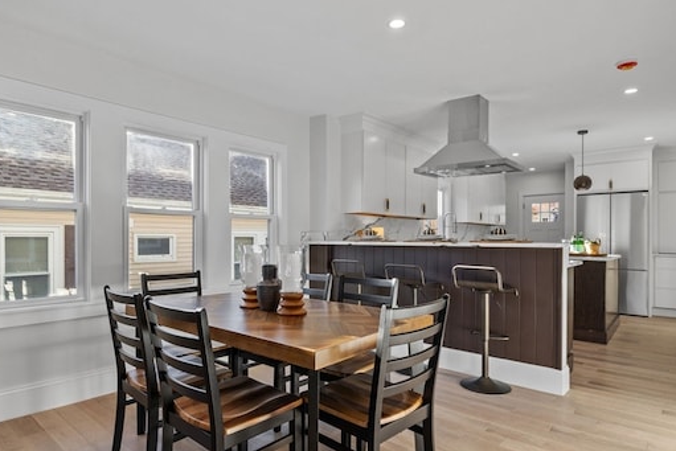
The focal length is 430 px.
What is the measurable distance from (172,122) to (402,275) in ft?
8.15

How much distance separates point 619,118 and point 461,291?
3.16 meters

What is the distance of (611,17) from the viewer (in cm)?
284

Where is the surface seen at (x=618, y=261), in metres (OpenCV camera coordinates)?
(3.99, 0.52, 6.27)

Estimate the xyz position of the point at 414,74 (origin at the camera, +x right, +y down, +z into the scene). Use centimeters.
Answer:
(65, -129, 379)

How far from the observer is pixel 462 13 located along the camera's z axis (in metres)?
2.79

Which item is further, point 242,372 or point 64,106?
point 64,106

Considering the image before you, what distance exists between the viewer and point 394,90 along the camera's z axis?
4180 mm

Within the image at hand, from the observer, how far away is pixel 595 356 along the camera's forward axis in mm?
4229

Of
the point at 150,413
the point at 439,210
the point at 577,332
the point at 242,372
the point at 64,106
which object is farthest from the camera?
the point at 439,210

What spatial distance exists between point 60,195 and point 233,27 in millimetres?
1724

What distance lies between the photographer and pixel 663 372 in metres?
3.76

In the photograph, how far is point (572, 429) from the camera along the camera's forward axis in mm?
2602

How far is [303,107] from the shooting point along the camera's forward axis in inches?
184

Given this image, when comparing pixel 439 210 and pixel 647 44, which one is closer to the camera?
pixel 647 44

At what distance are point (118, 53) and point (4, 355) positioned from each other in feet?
7.49

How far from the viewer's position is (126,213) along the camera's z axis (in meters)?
3.33

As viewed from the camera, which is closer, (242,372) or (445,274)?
(242,372)

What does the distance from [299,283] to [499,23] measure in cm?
217

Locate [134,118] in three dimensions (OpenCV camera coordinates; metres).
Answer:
(-1.63, -0.85, 3.40)

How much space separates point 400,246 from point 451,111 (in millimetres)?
1552

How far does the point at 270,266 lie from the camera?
217 cm

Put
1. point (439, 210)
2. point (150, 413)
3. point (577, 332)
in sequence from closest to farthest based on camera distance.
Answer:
point (150, 413), point (577, 332), point (439, 210)
